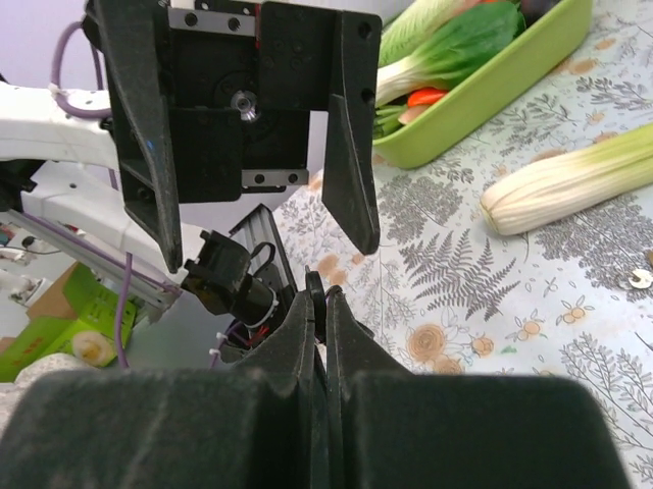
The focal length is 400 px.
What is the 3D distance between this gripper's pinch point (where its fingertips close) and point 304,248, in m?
0.491

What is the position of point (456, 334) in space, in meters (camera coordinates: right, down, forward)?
(0.123, 0.081, 0.378)

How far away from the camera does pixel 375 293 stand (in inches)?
18.79

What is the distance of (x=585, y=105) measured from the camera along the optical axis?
44.8 centimetres

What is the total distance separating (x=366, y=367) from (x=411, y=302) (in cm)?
36.8

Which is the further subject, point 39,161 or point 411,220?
point 411,220

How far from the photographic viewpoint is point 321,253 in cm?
60.1

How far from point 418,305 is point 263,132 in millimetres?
274

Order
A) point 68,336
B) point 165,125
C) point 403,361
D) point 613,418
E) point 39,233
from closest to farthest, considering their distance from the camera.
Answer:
1. point 165,125
2. point 613,418
3. point 403,361
4. point 39,233
5. point 68,336

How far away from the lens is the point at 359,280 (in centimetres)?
51.1

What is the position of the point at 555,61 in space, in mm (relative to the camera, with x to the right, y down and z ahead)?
(291, -239, 505)

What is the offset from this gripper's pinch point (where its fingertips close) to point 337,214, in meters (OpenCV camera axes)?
(0.007, -0.037, 0.058)

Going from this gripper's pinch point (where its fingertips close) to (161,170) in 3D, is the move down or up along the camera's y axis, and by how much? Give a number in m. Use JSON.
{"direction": "up", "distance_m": 0.049}

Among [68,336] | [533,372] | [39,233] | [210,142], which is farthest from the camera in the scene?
[68,336]

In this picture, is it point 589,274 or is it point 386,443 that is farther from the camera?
point 589,274

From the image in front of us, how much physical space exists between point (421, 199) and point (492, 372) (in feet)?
0.850

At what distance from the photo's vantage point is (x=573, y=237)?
361 millimetres

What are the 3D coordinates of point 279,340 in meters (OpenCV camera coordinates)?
(-0.012, 0.022, 0.097)

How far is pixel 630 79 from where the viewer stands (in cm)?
43.0

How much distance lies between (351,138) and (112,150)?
9.49 inches

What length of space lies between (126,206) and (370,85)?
5.34 inches

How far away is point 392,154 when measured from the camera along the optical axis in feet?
1.800

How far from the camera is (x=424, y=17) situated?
1.954ft

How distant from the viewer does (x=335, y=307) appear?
0.124 meters

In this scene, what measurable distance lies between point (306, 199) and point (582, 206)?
1.533 ft

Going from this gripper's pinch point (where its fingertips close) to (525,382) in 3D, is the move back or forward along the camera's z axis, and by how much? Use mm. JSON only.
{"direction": "back", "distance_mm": 115}

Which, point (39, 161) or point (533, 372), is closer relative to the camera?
point (533, 372)
